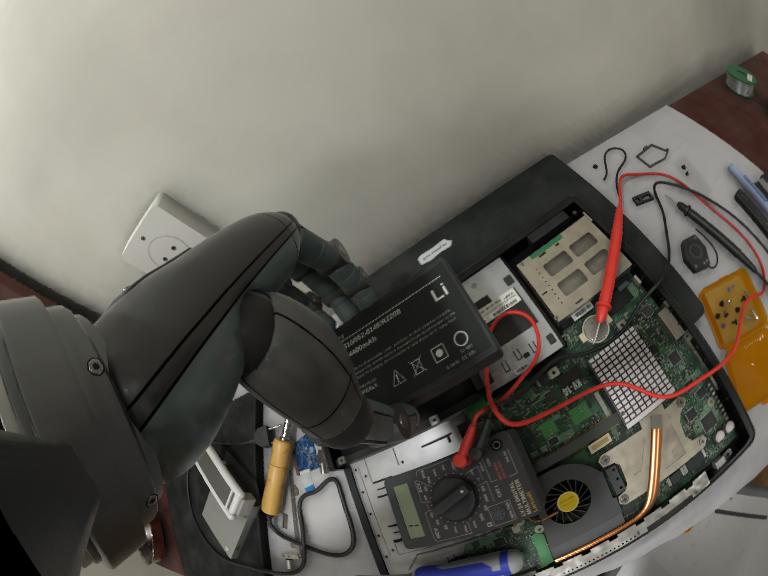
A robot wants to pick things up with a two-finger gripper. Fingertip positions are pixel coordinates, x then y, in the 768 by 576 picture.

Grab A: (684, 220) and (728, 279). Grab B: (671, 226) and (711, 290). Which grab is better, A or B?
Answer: B

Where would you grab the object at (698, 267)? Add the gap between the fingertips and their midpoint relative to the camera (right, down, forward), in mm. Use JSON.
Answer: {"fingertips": [[683, 229], [706, 283]], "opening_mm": 58, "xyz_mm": [280, -30, 175]}

